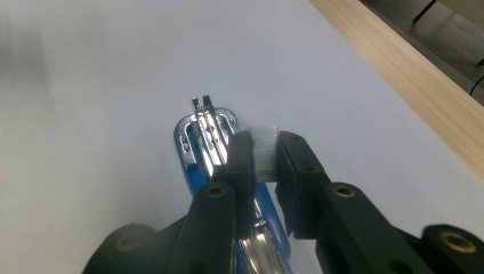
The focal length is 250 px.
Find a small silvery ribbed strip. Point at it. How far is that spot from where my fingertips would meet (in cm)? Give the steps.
Where the fingertips would meet: pixel (261, 151), depth ≈ 11.2 cm
Small silvery ribbed strip: pixel (264, 150), depth ≈ 10.5 cm
Forward = object depth - fingertip depth = 10.5 - 11.2 = -0.7 cm
Right of the fingertips ≈ 0.1 cm
Down from the fingertips ≈ -0.1 cm
Distance = sqrt(forward^2 + right^2 + down^2) = sqrt((-0.7)^2 + 0.1^2 + (-0.1)^2) = 0.7 cm
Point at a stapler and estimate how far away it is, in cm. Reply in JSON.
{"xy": [196, 142], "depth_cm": 19.5}
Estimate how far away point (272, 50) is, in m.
0.283
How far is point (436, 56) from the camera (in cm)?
137.0
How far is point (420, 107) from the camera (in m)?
0.274
